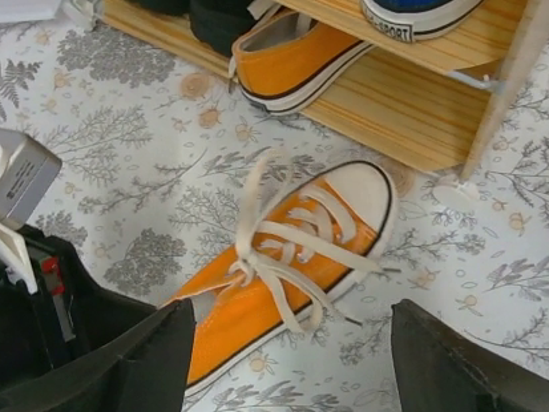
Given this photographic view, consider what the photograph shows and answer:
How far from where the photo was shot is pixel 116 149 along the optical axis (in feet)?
1.626

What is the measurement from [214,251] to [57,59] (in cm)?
27.0

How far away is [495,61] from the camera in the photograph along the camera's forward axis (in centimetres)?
28.7

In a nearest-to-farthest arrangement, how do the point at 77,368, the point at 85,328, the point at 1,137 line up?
the point at 77,368 → the point at 1,137 → the point at 85,328

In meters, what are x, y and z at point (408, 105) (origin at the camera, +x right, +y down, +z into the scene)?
(0.114, -0.085, 0.446)

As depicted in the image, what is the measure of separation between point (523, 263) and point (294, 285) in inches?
7.18

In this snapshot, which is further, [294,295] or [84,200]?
[84,200]

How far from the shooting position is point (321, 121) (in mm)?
453

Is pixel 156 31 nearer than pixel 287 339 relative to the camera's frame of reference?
No

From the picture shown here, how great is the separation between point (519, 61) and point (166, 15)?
354 millimetres

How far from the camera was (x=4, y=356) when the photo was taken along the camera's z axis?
0.816 feet

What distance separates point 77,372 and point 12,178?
0.174 meters

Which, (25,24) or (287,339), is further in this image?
(25,24)

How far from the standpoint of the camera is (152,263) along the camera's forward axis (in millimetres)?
450

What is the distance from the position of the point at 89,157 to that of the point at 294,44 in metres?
0.224

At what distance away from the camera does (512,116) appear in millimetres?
441

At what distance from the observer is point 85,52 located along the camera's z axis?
54.0cm

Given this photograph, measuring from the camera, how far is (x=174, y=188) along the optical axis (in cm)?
47.1

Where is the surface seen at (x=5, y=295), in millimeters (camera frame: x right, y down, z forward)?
(-132, 44, 256)

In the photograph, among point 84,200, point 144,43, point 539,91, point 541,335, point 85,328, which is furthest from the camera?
point 144,43

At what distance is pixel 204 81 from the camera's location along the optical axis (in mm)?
504

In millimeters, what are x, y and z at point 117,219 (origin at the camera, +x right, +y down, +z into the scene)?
(-140, 13, 471)

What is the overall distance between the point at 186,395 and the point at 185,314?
0.292 metres
